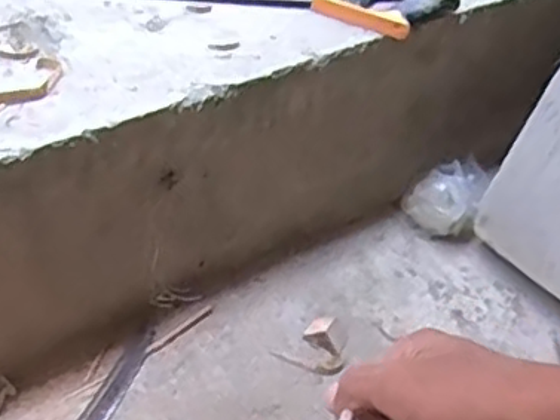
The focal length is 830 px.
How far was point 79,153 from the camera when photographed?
75.1 cm

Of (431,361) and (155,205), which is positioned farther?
(155,205)

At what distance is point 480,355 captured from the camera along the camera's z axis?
358mm

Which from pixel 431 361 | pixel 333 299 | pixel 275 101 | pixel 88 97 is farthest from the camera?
pixel 333 299

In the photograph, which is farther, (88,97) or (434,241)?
(434,241)

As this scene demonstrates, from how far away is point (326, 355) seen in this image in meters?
0.925

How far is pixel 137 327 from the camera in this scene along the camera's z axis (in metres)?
0.924

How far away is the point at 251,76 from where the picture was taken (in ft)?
2.763

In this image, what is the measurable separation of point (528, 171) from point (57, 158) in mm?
582

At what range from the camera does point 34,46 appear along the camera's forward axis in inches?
32.88

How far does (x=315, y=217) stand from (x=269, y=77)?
0.274m

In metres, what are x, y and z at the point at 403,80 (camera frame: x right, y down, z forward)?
(0.158, -0.165, 1.067)

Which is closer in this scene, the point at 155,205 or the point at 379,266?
the point at 155,205

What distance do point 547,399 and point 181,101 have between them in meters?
0.539

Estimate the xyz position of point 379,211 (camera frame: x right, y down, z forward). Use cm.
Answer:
(13.5, 0.2, 113.2)

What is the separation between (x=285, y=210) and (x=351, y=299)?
136mm

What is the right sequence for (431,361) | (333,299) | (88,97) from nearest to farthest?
(431,361)
(88,97)
(333,299)

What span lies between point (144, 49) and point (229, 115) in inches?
4.50

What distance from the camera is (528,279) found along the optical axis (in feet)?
3.391

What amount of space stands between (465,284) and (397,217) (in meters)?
0.134

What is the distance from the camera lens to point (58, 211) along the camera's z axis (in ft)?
2.555

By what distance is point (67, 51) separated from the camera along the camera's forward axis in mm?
842

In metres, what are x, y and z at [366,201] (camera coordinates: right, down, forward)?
(0.115, -0.012, 1.116)
